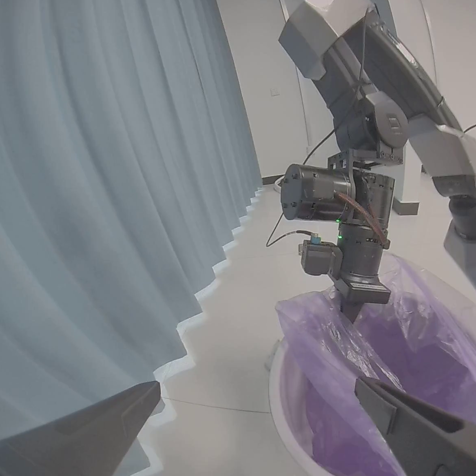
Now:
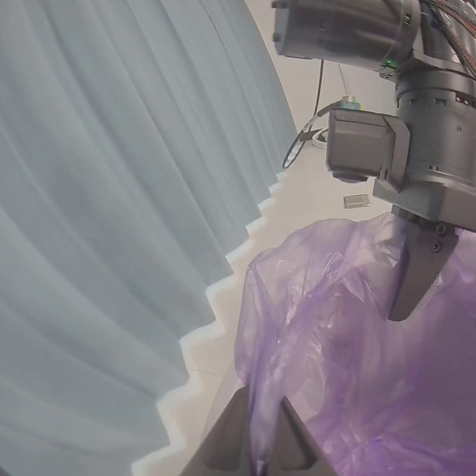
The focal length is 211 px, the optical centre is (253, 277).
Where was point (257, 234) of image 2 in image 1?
[222, 275]
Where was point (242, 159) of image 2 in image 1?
[211, 206]
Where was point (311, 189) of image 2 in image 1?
[271, 234]
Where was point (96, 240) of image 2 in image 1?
[89, 282]
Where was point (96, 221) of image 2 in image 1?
[91, 266]
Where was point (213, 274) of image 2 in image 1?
[183, 312]
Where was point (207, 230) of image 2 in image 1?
[180, 273]
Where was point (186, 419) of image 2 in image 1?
[163, 442]
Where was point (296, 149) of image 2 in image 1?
[259, 192]
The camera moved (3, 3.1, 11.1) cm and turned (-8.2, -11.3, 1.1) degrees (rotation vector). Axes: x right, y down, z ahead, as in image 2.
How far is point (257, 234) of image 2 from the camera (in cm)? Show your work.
Same point in image 1: (222, 275)
Lens distortion: small
Corrected for the turn = (222, 275) rotated by (8.2, 11.3, -1.1) degrees = (263, 245)
Disparity in y = 245 - 234 = 11 px
Pixels from centre = 245 - 277 = -32 px
Depth = (focal length × move down - pixels from centre × move ahead) / disparity = (211 × 3.1 - (-32) × 11.1) / 11 = (654.1 - (-355.2)) / 11 = 1009.3 / 11 = 91.8 cm
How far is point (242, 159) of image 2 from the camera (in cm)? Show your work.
Same point in image 1: (211, 206)
Lens distortion: too large to triangulate
Depth ≈ 88.1 cm
